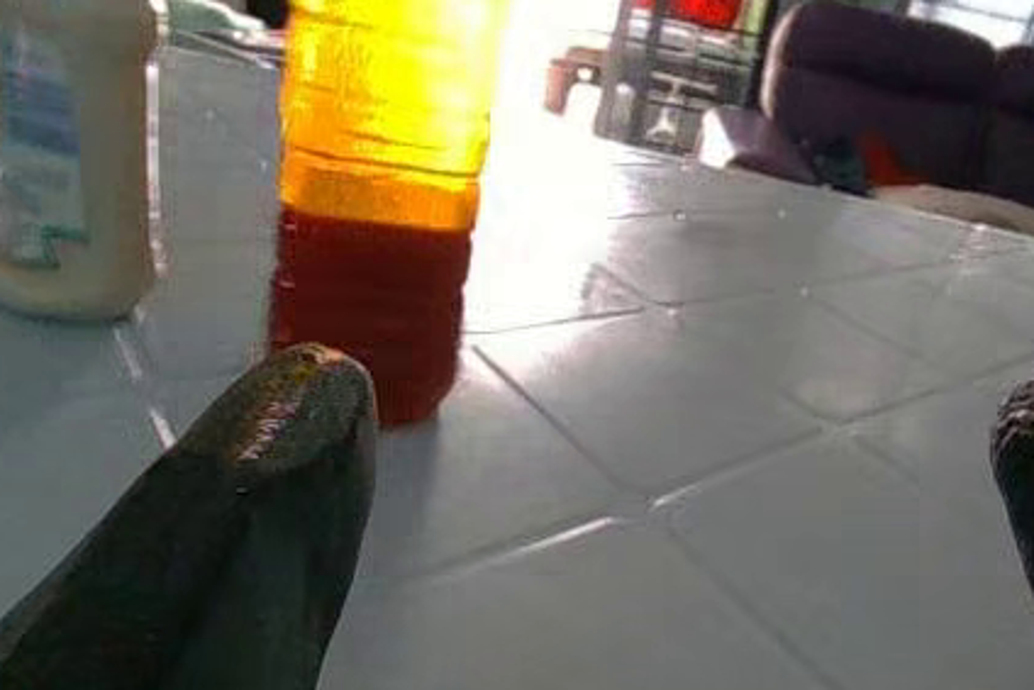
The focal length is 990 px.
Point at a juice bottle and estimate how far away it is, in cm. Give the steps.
Location: (386, 64)
Edge pixels: (282, 102), (492, 113)
Size in the image = sqrt((492 - 282)^2 + (113 - 102)^2) = 210 px
Physical size ≈ 5.3 cm
Distance = focal length * physical size / size in the image = 990 * 5.3 / 210 = 25.0 cm
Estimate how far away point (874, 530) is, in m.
0.277
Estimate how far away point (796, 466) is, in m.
0.306
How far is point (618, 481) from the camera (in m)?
0.276
